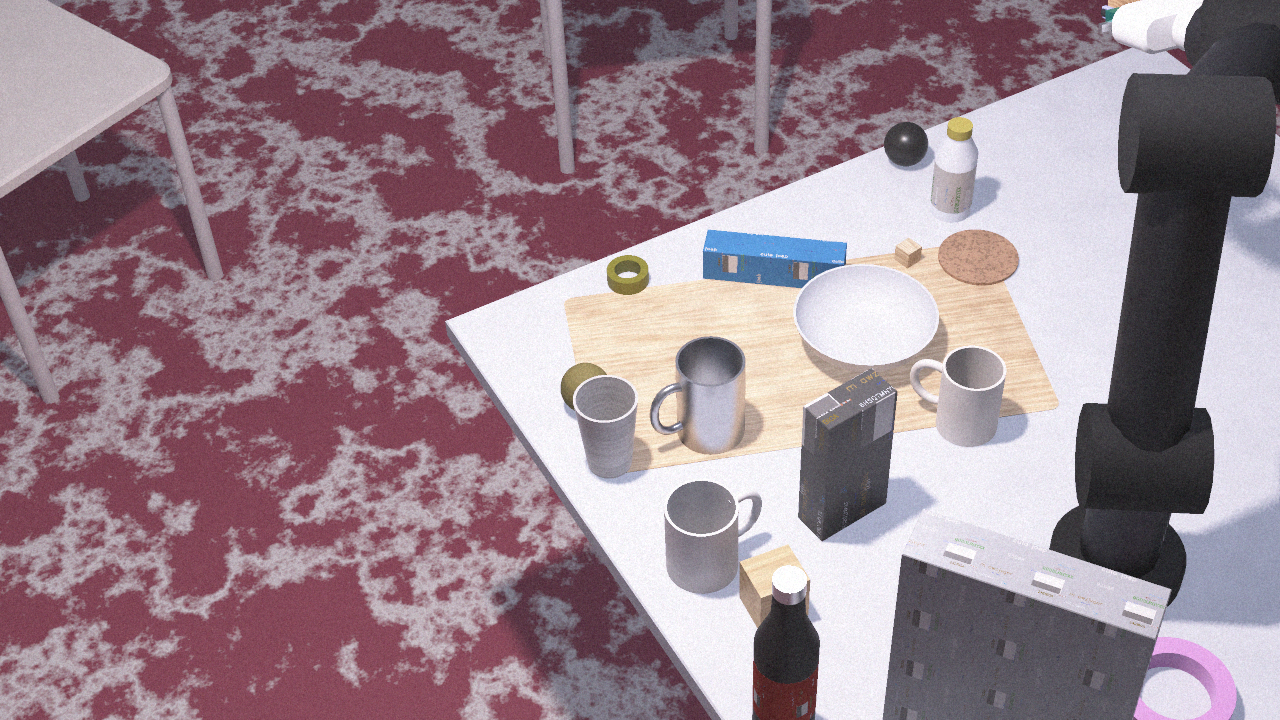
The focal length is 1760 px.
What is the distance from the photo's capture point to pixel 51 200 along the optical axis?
11.166ft

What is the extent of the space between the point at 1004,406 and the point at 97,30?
5.859 feet

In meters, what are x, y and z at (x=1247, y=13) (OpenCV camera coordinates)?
(0.567, -0.324, 1.646)

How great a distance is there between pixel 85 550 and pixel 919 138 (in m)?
1.476

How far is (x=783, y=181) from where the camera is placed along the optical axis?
336.9 cm

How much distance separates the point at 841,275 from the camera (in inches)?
81.91

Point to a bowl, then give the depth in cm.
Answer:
(865, 317), 207.6 cm

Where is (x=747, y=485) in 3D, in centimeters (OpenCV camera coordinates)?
(11.6, 13.6, 190.9)

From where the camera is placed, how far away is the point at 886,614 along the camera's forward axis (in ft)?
5.855

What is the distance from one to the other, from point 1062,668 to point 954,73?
7.576 ft

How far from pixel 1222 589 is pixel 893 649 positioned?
44.8 cm

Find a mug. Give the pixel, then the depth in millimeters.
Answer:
(965, 394), 1879 millimeters

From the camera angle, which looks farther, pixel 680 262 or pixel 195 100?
pixel 195 100

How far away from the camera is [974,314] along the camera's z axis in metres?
2.080

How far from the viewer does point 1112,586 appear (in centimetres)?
141.6

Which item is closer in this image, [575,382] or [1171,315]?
[1171,315]

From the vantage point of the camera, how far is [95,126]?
111.17 inches

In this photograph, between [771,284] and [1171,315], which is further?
[771,284]

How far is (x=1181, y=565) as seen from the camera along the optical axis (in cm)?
177.1
